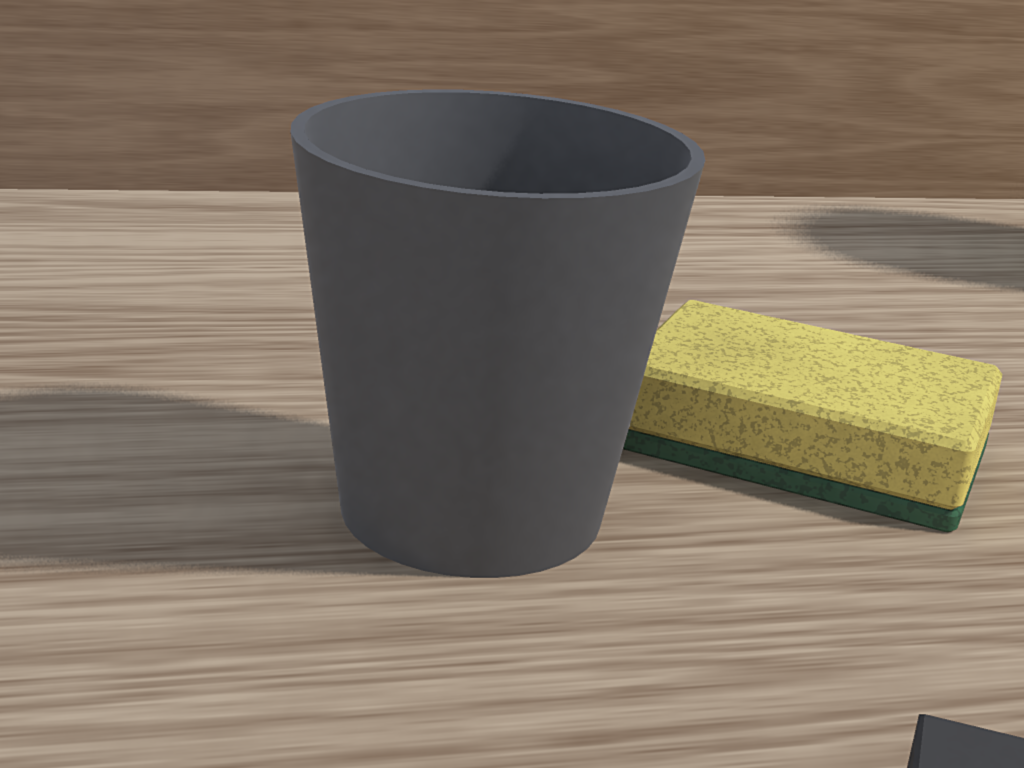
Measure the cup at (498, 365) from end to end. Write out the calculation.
True span ≈ 12.0 cm
Endpoints: (498, 92), (498, 577)
Apparent span = 577 - 92 = 485 px
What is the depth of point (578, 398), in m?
0.317
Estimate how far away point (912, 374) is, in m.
0.402
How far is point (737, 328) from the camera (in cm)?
42.4
